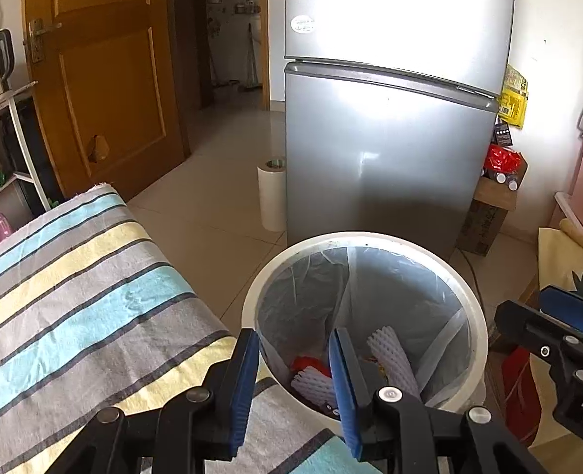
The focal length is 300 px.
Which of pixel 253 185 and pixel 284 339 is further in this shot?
pixel 253 185

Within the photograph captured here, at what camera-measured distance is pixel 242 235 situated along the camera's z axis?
111.4 cm

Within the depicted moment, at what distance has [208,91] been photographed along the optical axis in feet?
8.884

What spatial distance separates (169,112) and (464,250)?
1.550 meters

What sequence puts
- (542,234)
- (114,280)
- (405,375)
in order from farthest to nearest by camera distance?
(542,234) > (405,375) > (114,280)

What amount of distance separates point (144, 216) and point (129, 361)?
1.190 m

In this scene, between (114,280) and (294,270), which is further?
(294,270)

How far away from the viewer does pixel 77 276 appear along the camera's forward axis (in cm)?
25.1

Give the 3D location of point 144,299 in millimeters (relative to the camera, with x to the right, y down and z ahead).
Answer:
(-125, 51, 230)

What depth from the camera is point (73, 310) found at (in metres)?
0.215

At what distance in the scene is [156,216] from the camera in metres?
1.224

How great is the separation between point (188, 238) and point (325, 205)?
58.0 centimetres

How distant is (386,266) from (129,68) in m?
1.392

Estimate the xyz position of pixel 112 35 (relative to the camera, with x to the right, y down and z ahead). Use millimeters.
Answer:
(-772, -887, 917)

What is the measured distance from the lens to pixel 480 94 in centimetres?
48.3

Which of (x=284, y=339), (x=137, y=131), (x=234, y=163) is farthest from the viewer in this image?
(x=234, y=163)

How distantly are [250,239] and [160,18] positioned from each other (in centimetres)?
121.0

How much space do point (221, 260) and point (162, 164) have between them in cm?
81.9

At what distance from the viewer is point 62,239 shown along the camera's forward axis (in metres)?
0.300

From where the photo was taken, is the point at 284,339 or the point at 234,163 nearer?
the point at 284,339

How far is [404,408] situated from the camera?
0.066 metres

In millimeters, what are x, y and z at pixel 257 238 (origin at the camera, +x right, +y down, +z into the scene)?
(-125, 4, 1096)

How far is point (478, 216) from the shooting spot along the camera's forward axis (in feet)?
3.042
